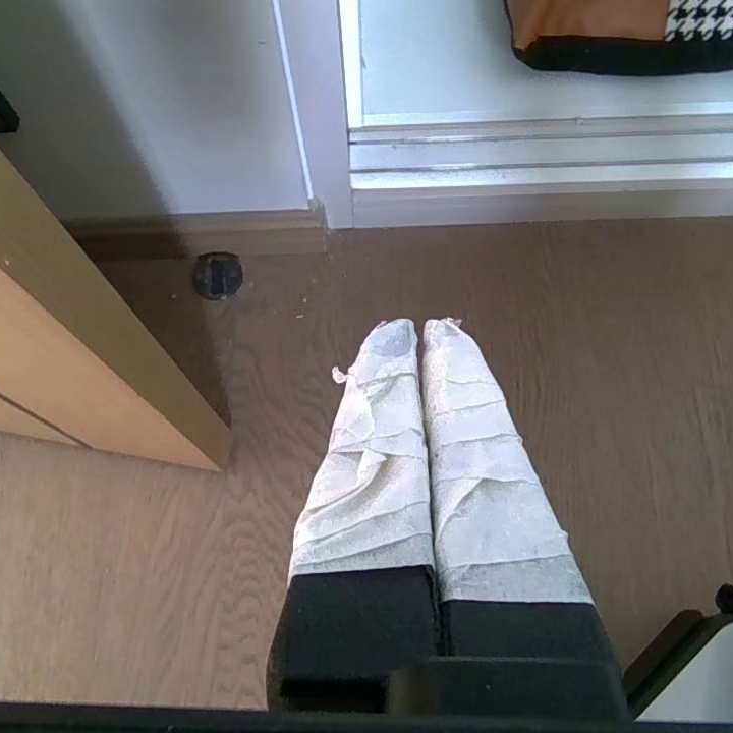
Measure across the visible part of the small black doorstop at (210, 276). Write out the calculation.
Actual size ≈ 6.4 cm
Opposite edges: (191, 276), (243, 276)
Size in the image = 243 - 191 = 52 px
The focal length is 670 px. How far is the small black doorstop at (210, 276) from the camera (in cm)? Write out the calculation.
Depth = focal length * actual size / size in the image = 670 * 6.4 / 52 = 82.5 cm
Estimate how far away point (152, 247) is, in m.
0.818
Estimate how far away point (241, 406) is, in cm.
77.1
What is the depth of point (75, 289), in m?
0.365
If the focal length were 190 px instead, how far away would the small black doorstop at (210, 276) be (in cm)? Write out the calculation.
Depth = focal length * actual size / size in the image = 190 * 6.4 / 52 = 23.4 cm
